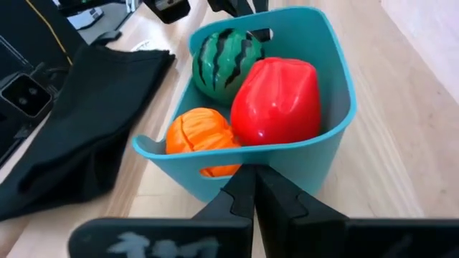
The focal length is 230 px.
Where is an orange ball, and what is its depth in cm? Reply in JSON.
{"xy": [199, 132], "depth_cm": 12.5}
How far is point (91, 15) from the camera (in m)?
3.026
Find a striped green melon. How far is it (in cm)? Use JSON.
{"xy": [230, 52], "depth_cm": 16.4}
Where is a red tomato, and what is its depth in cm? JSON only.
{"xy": [276, 104], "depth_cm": 11.3}
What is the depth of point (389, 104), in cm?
17.1
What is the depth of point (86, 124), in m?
0.216
